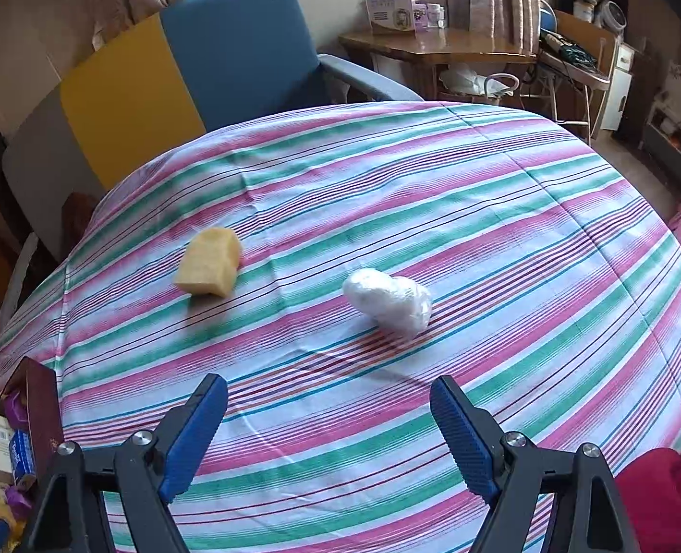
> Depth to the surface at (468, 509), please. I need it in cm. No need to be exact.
14
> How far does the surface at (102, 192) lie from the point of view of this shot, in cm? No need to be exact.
69
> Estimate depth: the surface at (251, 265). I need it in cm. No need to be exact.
29
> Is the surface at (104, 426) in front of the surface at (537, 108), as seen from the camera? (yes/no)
yes
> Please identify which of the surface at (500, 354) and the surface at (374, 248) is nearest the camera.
surface at (500, 354)
